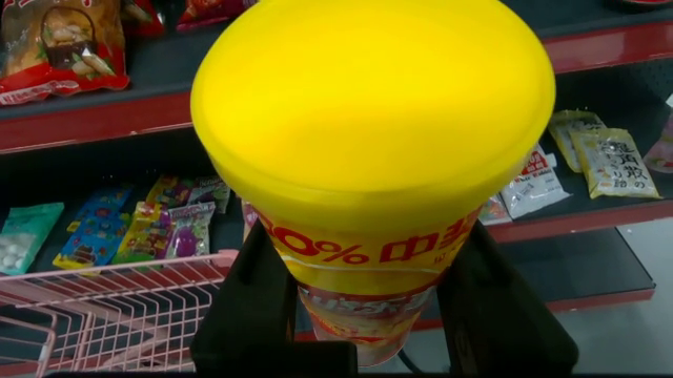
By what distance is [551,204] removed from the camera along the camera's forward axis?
0.73 metres

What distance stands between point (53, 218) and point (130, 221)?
0.24m

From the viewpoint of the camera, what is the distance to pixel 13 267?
2.604 ft

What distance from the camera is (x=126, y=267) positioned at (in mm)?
490

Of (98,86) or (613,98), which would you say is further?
(613,98)

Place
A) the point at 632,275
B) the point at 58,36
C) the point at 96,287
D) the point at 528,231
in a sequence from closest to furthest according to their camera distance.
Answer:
the point at 58,36
the point at 96,287
the point at 528,231
the point at 632,275

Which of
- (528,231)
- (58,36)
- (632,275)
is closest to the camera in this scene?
(58,36)

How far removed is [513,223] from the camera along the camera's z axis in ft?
2.34

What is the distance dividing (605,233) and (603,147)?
476mm

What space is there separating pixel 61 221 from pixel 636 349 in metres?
1.61

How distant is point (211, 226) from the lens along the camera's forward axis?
2.569ft

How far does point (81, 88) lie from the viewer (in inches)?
16.86

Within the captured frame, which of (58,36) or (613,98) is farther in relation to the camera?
(613,98)

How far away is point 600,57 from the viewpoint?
1.309ft

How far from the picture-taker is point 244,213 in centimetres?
77.1

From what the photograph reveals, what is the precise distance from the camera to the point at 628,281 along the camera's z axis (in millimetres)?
1020

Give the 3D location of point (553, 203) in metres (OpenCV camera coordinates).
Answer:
(0.457, 0.014, 0.729)

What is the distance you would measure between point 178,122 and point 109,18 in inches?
7.21

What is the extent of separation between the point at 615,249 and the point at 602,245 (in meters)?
0.04

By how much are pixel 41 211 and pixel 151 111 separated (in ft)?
2.37

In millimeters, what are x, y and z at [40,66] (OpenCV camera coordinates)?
(-372, -162, 420)

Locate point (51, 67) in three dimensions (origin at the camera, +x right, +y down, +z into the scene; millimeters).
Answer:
(-358, -160, 419)

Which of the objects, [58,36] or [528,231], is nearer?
[58,36]
